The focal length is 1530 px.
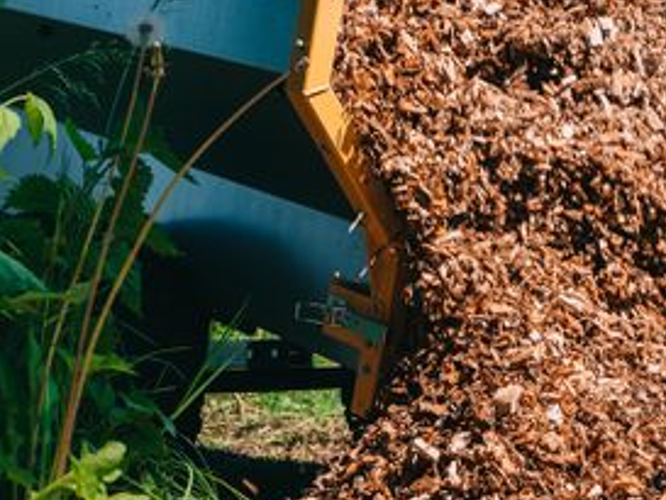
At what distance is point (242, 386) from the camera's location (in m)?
5.23

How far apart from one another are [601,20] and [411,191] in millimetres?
1077

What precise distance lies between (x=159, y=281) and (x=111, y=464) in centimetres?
159

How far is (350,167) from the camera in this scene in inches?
169

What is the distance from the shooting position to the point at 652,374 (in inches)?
182

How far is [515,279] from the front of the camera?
14.8ft

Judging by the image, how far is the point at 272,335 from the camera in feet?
17.7

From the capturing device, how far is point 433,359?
437 centimetres

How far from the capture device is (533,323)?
14.6ft

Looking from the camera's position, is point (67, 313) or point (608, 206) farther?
point (608, 206)

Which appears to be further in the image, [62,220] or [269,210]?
[269,210]

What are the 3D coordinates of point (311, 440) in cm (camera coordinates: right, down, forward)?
(-9, 77, 630)

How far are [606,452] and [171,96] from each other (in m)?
1.87

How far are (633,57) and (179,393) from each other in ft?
6.13

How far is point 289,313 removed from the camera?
4824mm

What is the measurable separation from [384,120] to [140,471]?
1.19 m

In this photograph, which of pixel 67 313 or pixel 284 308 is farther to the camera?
pixel 284 308

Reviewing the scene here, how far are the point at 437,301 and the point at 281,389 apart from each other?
1.15m

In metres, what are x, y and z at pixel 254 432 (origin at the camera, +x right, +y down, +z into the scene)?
(-0.32, 0.75, 6.37)

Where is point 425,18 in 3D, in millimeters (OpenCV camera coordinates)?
(279, -697, 4552)

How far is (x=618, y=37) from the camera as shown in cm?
493
